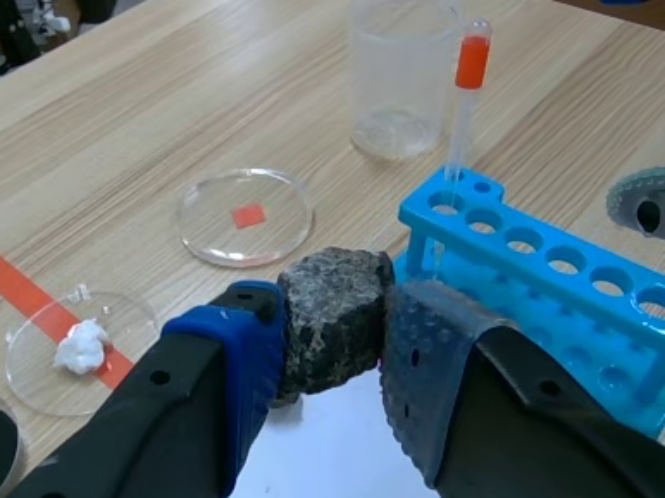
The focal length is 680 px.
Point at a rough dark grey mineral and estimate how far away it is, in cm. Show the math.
Location: (333, 288)
Edges: (333, 386), (337, 248)
Size in pixels = √((337 - 333)² + (386 - 248)²) = 138 px
Actual size ≈ 3.1 cm
Depth = focal length · actual size / size in pixels = 680 · 3.1 / 138 = 15.3 cm
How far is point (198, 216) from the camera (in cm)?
46.9
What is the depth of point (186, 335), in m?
0.117
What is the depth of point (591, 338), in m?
0.359
